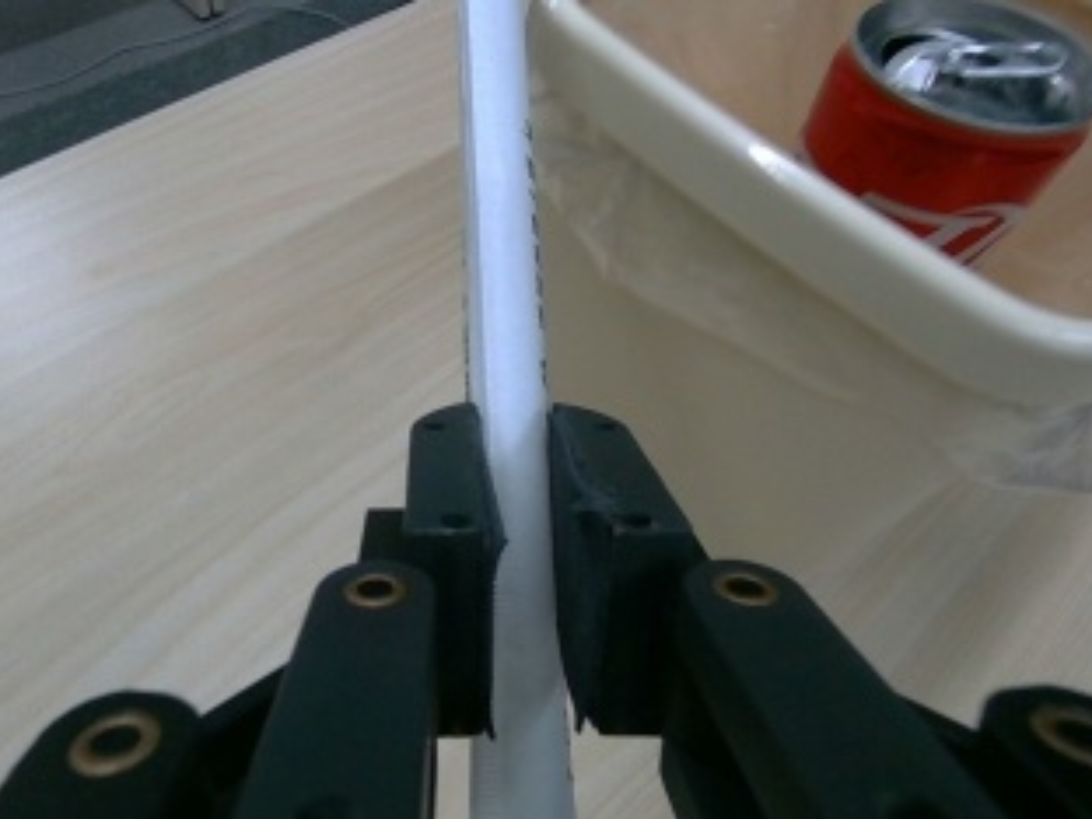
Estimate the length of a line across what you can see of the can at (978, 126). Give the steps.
Real size ≈ 5.1 cm
Endpoints: (851, 43), (1050, 173)
Size in pixels = √((1050 − 851)² + (173 − 43)²) = 238 px
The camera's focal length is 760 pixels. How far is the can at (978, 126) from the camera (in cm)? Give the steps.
Depth = focal length × real size / size in pixels = 760 × 5.1 / 238 = 16.3 cm
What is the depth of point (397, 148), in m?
0.39
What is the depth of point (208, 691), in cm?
23.6
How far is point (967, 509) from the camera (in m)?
0.28
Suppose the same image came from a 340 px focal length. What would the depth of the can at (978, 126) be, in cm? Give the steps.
Depth = focal length × real size / size in pixels = 340 × 5.1 / 238 = 7.3 cm
